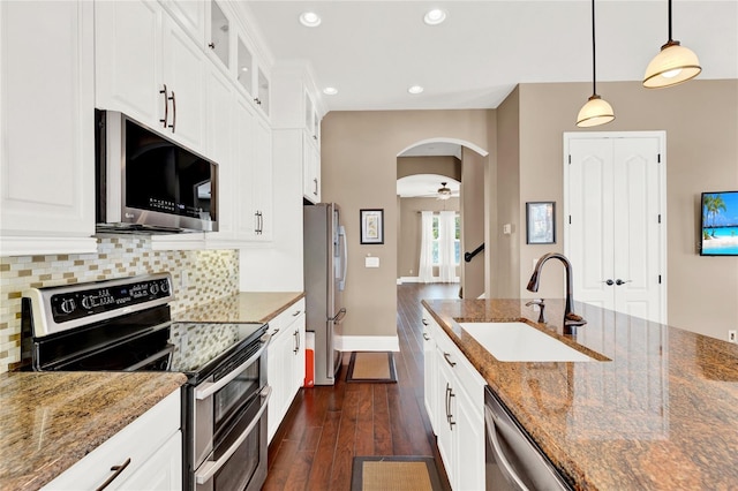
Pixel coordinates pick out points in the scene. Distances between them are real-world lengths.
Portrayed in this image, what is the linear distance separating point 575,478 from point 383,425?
210 centimetres

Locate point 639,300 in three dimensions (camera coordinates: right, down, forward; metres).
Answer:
(2.75, 0.56, 3.48)

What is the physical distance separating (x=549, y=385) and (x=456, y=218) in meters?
11.2

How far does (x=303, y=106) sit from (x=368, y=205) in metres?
1.48

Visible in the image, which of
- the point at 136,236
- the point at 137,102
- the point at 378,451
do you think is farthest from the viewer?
the point at 378,451

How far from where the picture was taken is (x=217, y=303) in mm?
2465

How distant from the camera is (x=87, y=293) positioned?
4.38 ft

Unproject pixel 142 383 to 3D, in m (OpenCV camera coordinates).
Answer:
(-0.69, 0.42, 1.04)

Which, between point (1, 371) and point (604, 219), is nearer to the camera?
point (1, 371)

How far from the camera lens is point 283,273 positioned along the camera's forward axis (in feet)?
10.0

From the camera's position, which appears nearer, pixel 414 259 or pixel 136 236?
pixel 136 236

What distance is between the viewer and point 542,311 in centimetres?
181

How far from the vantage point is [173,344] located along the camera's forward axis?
1533 mm

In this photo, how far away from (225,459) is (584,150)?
397cm

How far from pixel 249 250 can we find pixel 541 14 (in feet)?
9.68

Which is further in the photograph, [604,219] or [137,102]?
[604,219]

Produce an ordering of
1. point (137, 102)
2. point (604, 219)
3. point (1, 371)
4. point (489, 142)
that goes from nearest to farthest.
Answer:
point (1, 371)
point (137, 102)
point (604, 219)
point (489, 142)

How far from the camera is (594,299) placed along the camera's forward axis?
11.4 ft

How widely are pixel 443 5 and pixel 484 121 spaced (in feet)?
6.78

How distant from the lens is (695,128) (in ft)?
11.5

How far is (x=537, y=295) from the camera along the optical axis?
11.4 ft

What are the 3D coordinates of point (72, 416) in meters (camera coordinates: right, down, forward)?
(-0.72, 0.42, 0.83)

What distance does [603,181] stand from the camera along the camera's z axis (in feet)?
11.5
